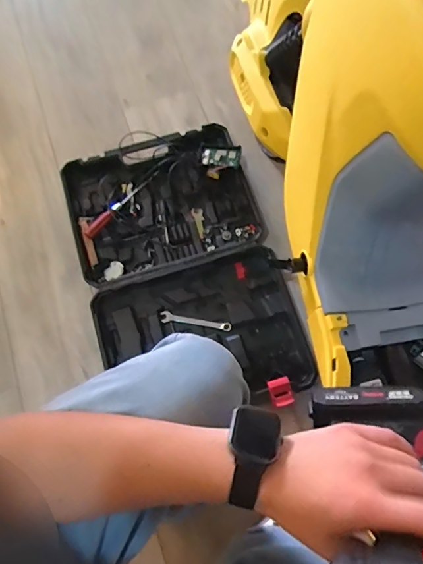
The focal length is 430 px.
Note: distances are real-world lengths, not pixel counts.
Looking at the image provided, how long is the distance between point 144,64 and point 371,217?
2.507 ft

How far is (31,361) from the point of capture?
3.274 ft

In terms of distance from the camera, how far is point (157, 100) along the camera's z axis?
1098 millimetres

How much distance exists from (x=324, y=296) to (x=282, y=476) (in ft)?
1.306

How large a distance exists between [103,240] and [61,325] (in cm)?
21.5

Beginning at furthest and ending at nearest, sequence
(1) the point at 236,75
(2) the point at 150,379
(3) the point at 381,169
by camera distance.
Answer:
(1) the point at 236,75 > (3) the point at 381,169 > (2) the point at 150,379

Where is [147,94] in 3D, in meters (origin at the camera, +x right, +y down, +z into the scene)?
(-0.161, -0.475, 1.100)

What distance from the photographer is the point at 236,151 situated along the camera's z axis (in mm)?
993

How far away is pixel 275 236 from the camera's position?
99.4 cm

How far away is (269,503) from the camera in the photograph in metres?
0.323

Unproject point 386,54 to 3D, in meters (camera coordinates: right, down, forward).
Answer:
(0.185, -0.241, 0.460)

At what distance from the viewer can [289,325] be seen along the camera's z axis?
93.0cm

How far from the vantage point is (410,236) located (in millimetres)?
612

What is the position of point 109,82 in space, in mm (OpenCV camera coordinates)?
(-260, -507, 1102)

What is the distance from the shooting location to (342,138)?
1.836 feet

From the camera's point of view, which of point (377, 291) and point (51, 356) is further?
point (51, 356)

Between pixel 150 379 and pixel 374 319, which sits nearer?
pixel 150 379

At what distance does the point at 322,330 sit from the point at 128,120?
0.756 metres

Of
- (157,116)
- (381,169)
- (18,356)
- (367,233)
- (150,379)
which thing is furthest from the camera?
(157,116)

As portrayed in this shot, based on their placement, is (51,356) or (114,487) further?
(51,356)

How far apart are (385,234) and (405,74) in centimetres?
23.0

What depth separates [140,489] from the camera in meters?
0.344

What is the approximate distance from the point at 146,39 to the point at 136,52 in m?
0.042
